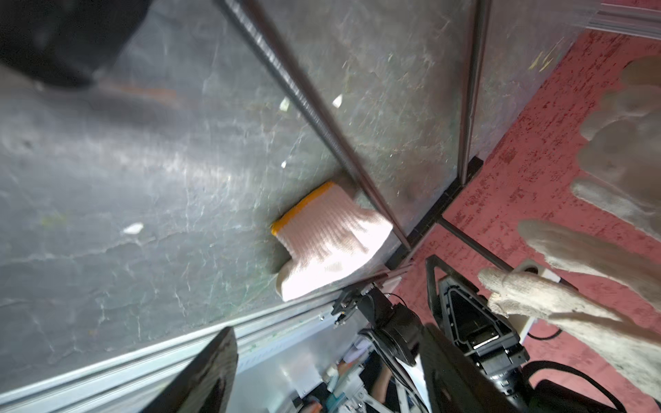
What's the distance from my viewpoint to the dirty cream glove at (331, 234)?

Around 20.5 centimetres

Give your best guess for how wide the dirty cream glove at (331, 234) is.

Around 9.9 centimetres

